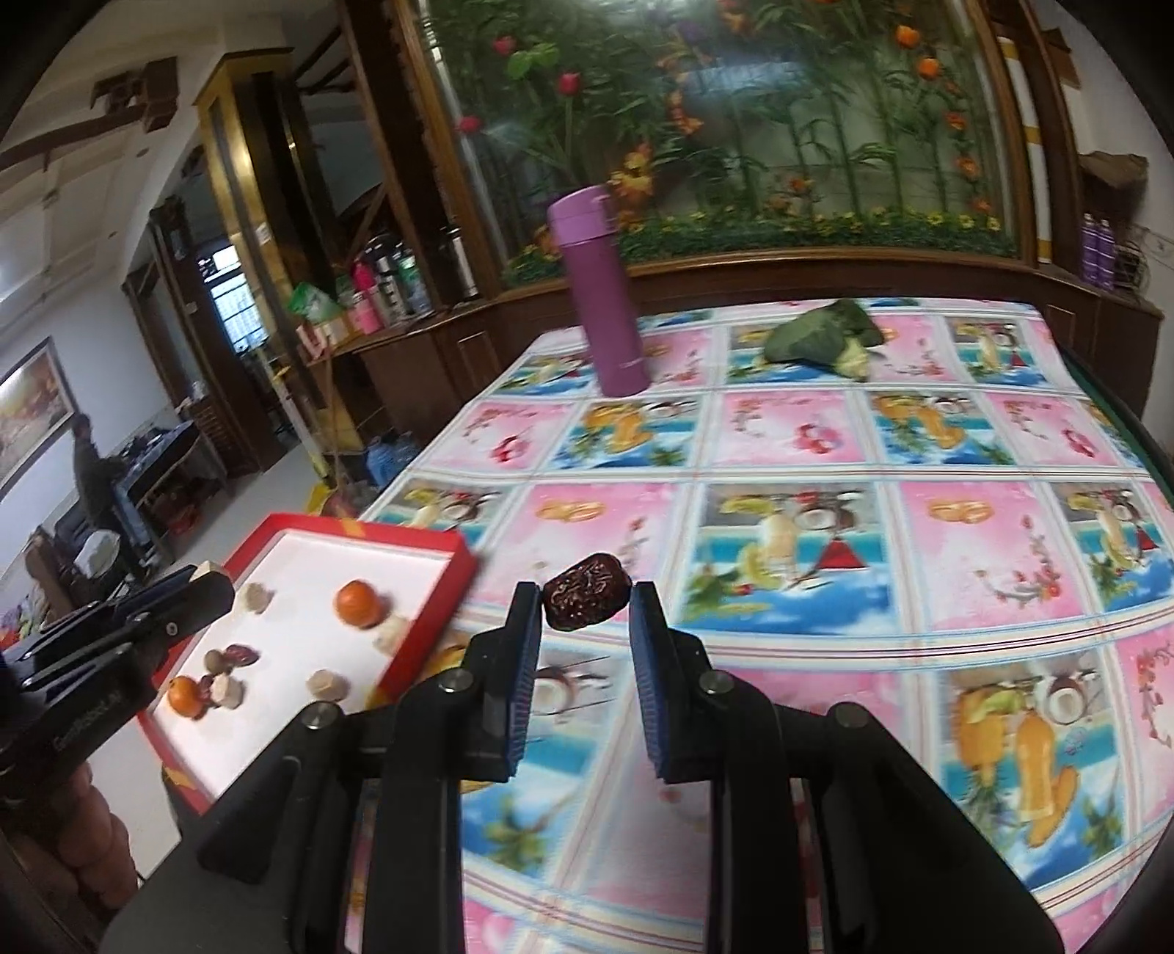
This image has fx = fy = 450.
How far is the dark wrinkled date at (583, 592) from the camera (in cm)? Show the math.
Real span ≈ 1.7 cm
Opposite edges: (569, 568), (601, 622)
Apparent span = sqrt((601 - 569)^2 + (622 - 568)^2) = 63 px
Depth = focal length * real span / apparent span = 450 * 1.7 / 63 = 12.1 cm
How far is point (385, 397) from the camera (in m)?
1.69
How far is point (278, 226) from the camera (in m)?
1.46
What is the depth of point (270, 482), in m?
2.77
